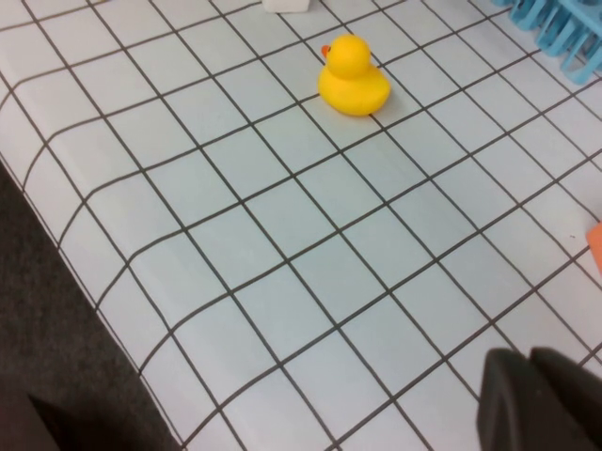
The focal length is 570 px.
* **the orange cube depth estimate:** 14 inches
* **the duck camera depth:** 15 inches
